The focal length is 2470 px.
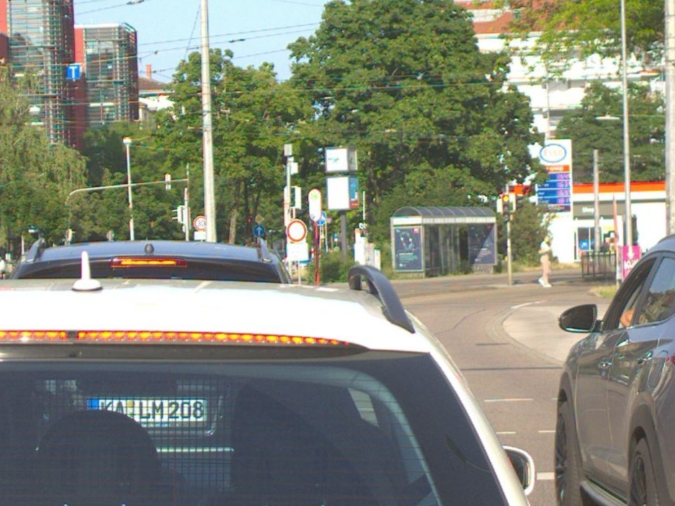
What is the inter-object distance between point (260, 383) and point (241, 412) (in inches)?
2.2

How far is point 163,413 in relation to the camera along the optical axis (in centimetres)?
368

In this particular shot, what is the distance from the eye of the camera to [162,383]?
370 cm

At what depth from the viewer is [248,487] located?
11.4 feet

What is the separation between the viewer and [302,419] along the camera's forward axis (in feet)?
11.8

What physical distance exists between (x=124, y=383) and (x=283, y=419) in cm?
25

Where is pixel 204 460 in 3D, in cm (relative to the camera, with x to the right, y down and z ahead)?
(-19, 30, 360)

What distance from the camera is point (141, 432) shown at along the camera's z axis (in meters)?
3.65

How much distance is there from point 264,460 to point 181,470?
5.2 inches

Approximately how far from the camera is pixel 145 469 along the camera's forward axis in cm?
352

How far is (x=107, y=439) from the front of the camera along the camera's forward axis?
3596 mm

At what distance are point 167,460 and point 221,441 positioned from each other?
130 millimetres

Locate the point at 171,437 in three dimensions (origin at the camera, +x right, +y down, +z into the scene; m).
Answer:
(-0.23, 0.26, 3.43)

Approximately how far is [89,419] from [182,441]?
0.14 m

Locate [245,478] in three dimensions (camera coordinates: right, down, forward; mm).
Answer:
(-133, 323, 3550)

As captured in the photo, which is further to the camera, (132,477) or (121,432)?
(121,432)

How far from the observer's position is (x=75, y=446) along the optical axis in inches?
136

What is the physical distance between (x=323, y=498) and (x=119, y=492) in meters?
0.40

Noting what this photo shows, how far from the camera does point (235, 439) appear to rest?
3473 mm
